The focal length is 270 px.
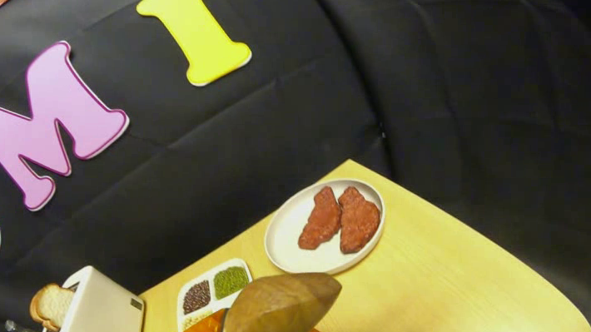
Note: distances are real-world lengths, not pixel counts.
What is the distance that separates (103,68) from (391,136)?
0.79m

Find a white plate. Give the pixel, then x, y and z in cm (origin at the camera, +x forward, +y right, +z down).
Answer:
[285,236], at (45.9, -1.6, 14.2)

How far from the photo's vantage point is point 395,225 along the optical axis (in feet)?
1.28

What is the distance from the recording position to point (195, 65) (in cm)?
52.5

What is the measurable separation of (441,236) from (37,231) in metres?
0.86

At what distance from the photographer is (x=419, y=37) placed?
55.2 centimetres

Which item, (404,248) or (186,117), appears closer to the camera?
(404,248)

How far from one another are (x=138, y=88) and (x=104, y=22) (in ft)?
0.74

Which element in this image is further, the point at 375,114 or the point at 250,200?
the point at 375,114

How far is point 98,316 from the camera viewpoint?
29.3cm

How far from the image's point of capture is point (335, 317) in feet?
0.95

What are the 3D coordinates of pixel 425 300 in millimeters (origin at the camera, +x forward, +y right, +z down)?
(256, 169, 175)

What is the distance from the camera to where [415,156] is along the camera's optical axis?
762 millimetres

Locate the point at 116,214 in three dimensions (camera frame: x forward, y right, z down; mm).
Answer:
(509, -412, 121)

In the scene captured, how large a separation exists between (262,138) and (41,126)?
1.759ft

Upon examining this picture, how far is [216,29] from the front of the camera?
526 mm

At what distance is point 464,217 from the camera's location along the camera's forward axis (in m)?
0.74

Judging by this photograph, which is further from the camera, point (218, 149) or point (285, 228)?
point (218, 149)

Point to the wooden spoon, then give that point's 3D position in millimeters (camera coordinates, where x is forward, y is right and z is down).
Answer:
[275,321], at (65, -4, 51)
